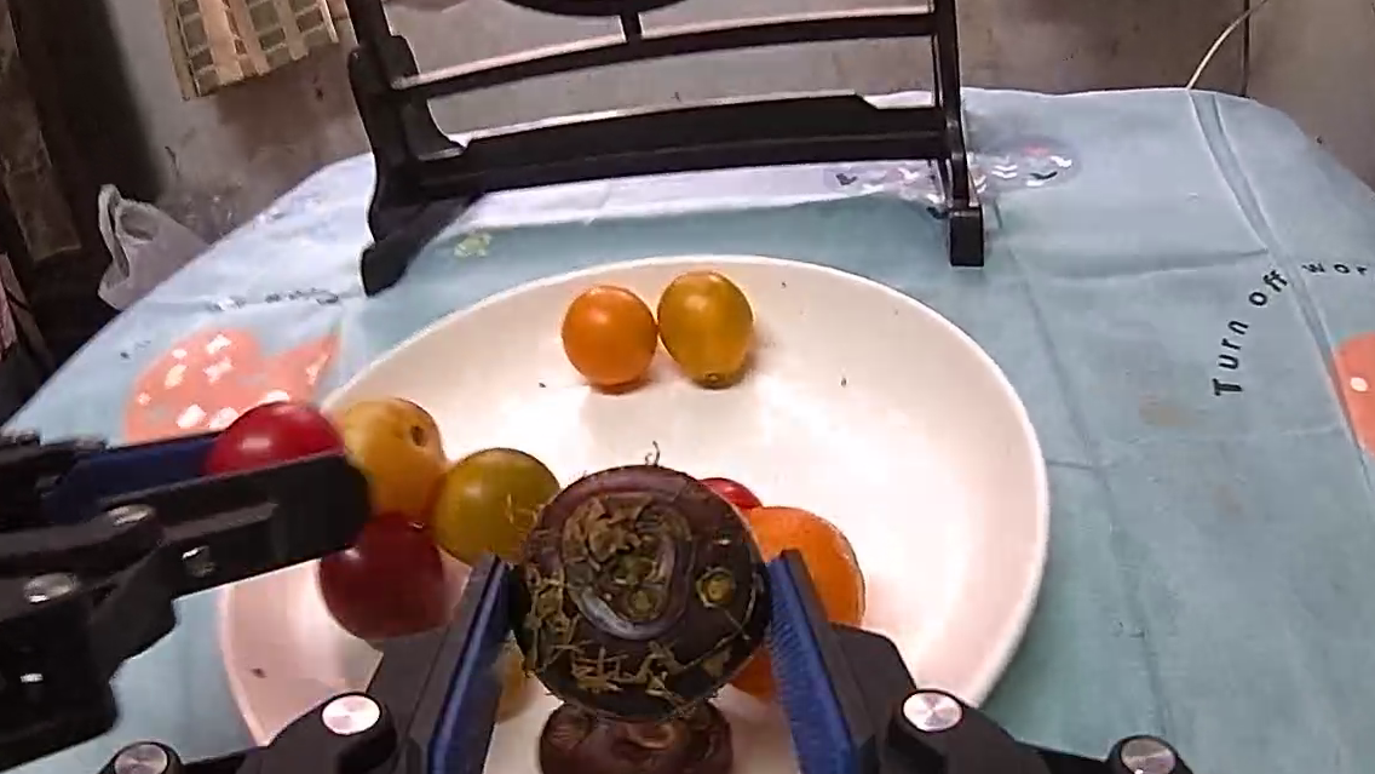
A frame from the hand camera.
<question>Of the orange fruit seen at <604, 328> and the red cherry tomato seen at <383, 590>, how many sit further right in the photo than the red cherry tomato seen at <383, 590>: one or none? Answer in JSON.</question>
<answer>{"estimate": "one"}</answer>
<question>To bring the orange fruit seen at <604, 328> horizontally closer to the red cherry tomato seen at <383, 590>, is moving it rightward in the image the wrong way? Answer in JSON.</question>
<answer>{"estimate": "yes"}</answer>
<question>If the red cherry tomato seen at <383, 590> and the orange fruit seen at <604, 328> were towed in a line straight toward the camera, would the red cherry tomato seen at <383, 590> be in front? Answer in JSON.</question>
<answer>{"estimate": "yes"}</answer>
